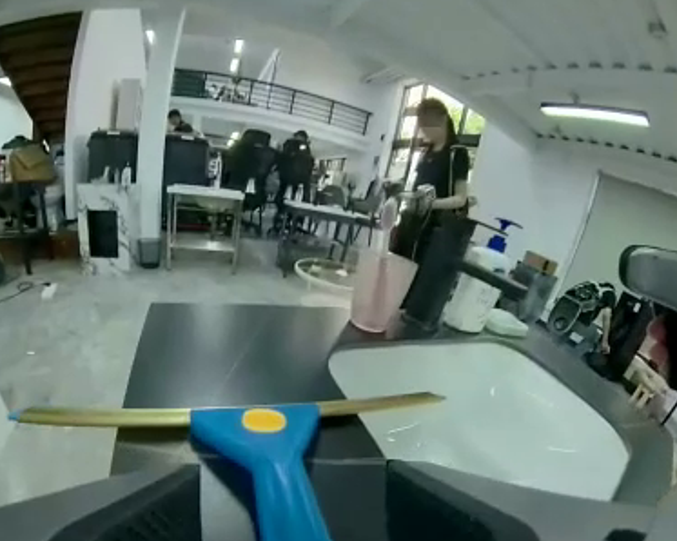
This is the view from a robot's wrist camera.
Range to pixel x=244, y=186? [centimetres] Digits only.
313.3
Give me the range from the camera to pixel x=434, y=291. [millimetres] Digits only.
463
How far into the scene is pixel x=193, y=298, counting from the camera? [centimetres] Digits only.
218.6
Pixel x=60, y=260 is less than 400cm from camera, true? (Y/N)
Y
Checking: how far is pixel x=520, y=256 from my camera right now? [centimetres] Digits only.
465.3
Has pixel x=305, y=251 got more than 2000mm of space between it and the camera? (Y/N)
Y
